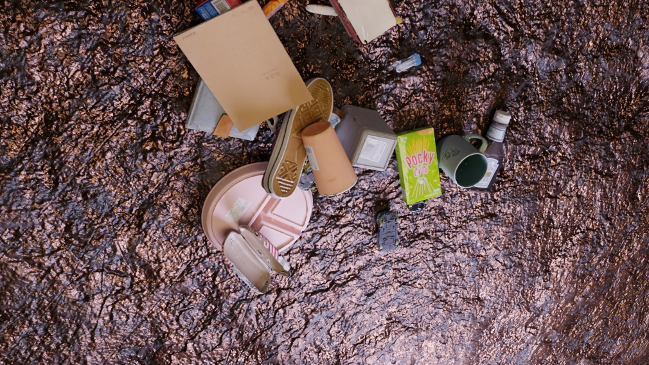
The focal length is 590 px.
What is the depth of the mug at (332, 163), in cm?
108.1
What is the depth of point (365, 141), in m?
1.114
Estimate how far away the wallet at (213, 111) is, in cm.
106.9
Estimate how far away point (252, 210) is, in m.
1.183
